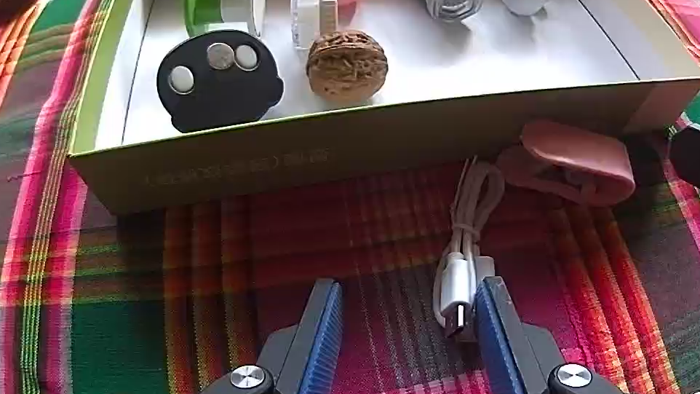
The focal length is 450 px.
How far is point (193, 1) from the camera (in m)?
0.16
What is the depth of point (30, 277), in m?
0.12
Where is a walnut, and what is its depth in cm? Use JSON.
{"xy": [344, 63], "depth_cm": 15.3}
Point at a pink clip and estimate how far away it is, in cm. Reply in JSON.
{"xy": [579, 165], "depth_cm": 13.9}
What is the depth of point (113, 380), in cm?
10.6
